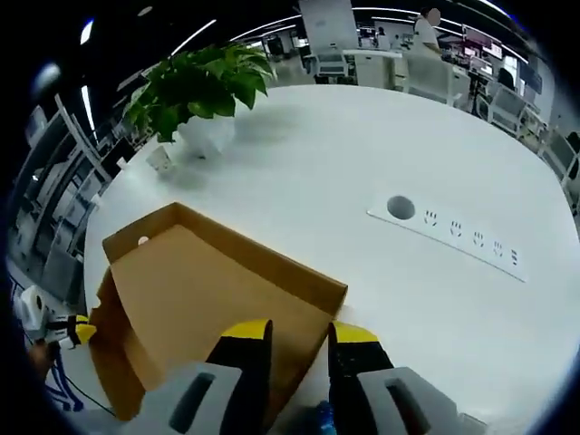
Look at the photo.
The distance from the camera to the box @ <199, 290> is 18.3 cm.
Along the camera's viewing axis, the surface at <215, 130> is 37.8 cm out.
The surface at <180, 249> lies at roughly 23.2 cm from the camera.
